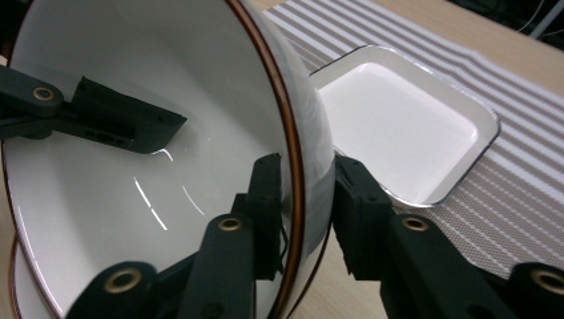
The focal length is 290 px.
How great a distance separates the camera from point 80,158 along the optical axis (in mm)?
143

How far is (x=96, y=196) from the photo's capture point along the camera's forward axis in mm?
150

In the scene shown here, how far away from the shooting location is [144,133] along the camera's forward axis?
11.2cm

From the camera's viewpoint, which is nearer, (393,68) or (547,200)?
(547,200)

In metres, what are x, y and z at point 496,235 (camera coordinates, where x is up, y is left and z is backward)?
(-0.055, -0.155, -0.207)

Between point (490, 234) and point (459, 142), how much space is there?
0.085 m

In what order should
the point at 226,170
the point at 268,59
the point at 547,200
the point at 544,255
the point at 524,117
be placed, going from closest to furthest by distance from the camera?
the point at 268,59, the point at 226,170, the point at 544,255, the point at 547,200, the point at 524,117

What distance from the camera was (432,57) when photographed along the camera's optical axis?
0.334 meters

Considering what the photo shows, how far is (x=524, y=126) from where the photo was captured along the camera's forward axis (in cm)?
27.9

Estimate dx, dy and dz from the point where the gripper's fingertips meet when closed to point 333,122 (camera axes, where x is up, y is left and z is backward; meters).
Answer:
(0.038, -0.037, -0.143)

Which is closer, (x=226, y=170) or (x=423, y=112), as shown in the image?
(x=226, y=170)

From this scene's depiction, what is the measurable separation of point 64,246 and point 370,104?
0.825 feet

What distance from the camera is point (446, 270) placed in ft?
0.175

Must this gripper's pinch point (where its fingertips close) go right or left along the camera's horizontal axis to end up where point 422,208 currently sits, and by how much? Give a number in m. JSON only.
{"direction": "right", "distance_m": 0.088}

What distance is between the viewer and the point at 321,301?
17.2 cm

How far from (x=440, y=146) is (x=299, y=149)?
0.224 m

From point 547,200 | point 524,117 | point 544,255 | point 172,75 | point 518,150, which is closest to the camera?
point 172,75

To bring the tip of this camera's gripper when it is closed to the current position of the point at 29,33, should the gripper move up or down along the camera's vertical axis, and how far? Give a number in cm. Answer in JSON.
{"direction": "up", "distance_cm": 4.9}

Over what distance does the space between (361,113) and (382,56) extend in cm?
8.6

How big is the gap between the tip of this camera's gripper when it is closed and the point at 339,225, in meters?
0.033

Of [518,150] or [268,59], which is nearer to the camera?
[268,59]

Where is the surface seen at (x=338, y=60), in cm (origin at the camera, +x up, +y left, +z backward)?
(9.7, -5.6, -28.4)

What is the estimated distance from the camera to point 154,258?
0.156m

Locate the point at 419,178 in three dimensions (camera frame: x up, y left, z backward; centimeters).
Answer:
(-1.6, -10.9, -22.8)

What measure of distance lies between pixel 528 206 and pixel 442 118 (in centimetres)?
9.8

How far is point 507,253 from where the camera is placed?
0.656ft

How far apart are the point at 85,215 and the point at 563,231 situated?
1.042ft
